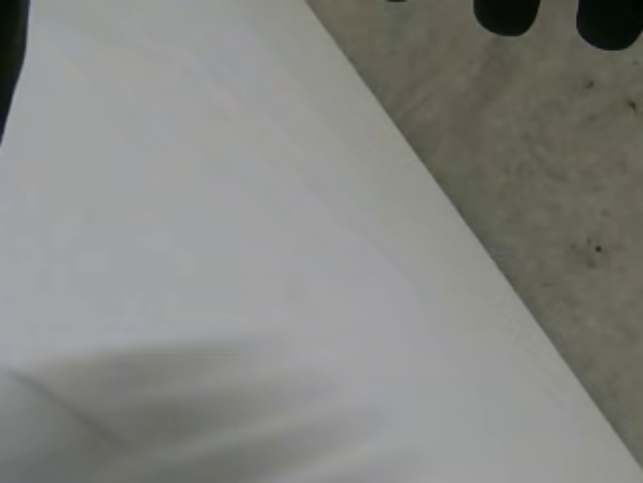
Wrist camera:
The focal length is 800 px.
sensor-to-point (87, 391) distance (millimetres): 247
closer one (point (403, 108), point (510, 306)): point (510, 306)
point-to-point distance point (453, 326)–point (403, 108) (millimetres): 298
